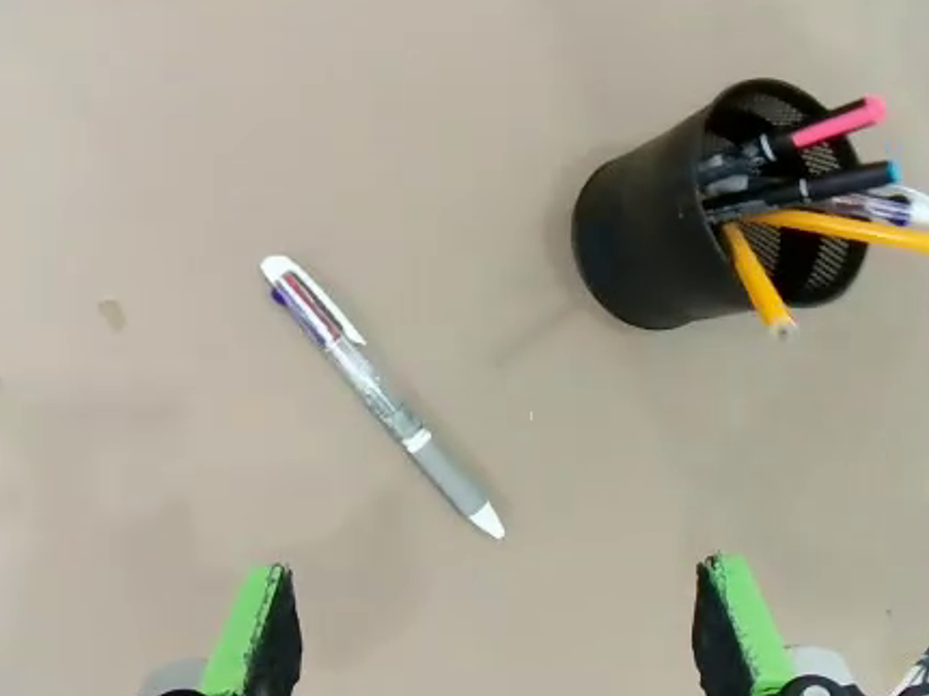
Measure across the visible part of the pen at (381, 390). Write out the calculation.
Real span ≈ 14.0 cm
Opposite edges: (268, 259), (504, 533)
Span in pixels = √((504 - 268)² + (533 - 259)²) = 362 px
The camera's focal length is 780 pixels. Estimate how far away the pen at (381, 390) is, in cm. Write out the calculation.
Distance = focal length · real span / span in pixels = 780 · 14.0 / 362 = 30.2 cm
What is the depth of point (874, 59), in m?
0.39
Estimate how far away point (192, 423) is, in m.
0.28
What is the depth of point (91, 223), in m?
0.27
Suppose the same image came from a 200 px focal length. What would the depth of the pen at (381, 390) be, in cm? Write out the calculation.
Distance = focal length · real span / span in pixels = 200 · 14.0 / 362 = 7.7 cm
